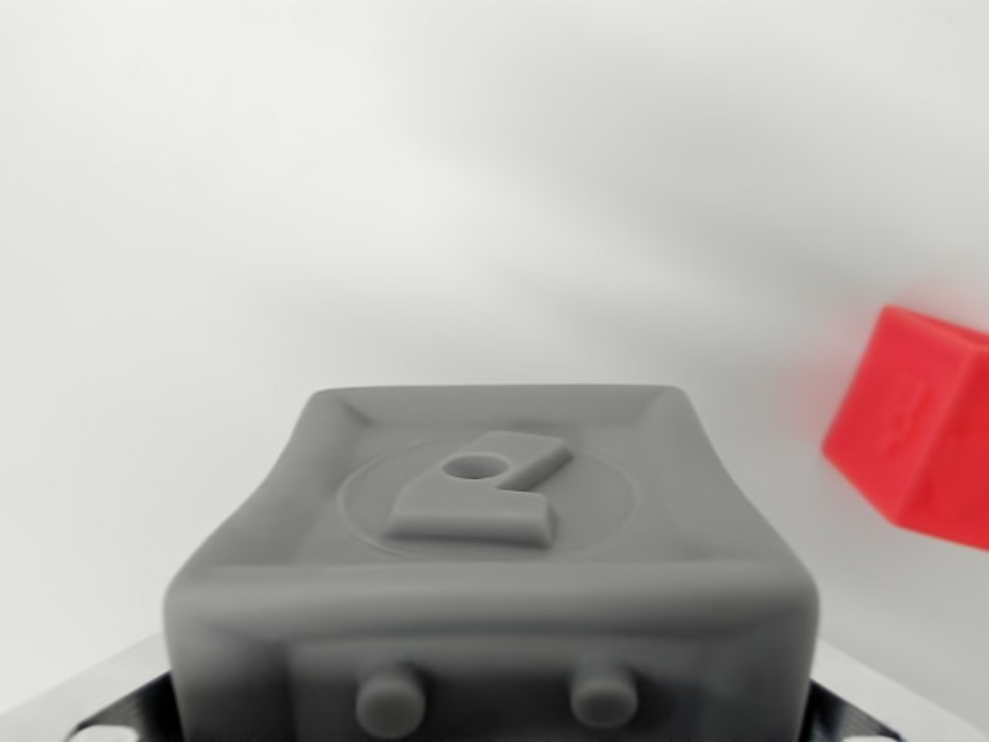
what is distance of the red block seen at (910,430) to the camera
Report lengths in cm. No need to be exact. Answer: 22
